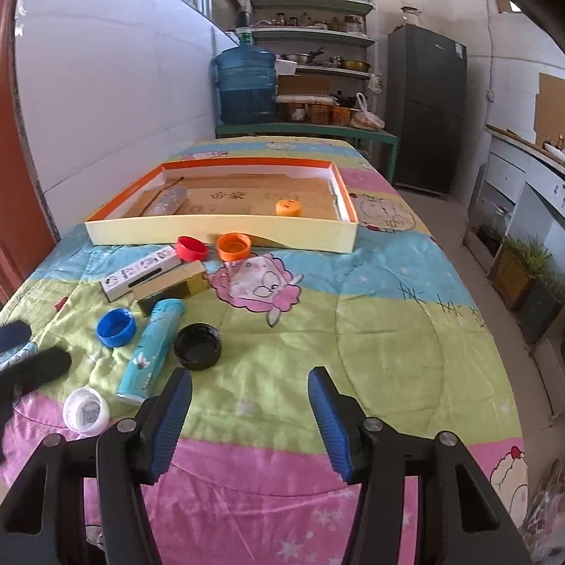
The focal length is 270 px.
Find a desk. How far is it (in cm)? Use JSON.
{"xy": [385, 313], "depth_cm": 18.7}
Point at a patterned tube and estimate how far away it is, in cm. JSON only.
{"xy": [152, 350], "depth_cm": 16.0}
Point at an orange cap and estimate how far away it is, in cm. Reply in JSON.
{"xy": [288, 207], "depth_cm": 28.5}
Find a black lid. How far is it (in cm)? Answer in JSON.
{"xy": [197, 347], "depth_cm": 16.8}
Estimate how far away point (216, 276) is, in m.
0.226
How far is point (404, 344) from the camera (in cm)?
16.5
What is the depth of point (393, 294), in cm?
20.1
